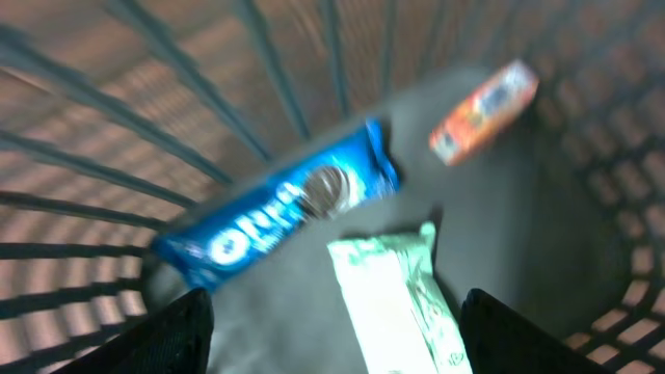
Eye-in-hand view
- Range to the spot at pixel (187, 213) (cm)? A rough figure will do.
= 27
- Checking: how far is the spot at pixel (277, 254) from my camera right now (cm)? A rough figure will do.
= 28
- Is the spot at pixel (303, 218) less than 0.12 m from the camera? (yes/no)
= No
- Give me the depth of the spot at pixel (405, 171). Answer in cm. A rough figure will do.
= 29
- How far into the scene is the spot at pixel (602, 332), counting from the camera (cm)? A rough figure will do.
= 24
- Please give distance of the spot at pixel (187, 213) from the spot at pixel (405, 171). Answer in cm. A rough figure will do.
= 18
